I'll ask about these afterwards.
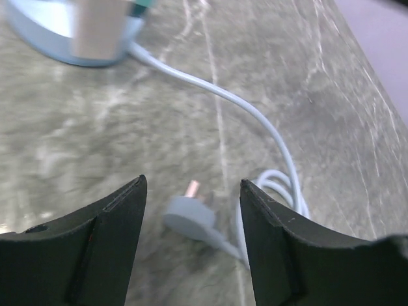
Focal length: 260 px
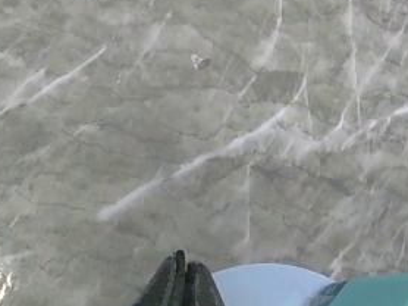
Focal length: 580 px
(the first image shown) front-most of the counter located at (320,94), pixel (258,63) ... Pixel (258,63)
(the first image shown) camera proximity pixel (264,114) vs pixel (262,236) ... Pixel (262,236)
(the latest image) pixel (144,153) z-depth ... 18.9 centimetres
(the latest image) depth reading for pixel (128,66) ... 19.7 centimetres
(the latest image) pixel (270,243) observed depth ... 19.6 centimetres
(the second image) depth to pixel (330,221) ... 20.7 centimetres
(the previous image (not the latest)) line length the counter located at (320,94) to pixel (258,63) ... 11.6 centimetres
